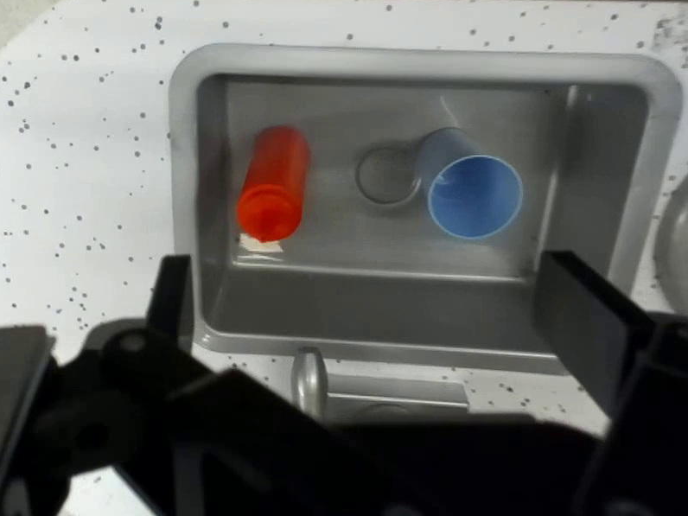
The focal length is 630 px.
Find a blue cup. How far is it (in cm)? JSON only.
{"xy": [472, 186], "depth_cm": 32.9}
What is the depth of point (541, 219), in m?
0.39
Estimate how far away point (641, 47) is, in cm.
29.2
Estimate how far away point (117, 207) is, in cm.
35.8
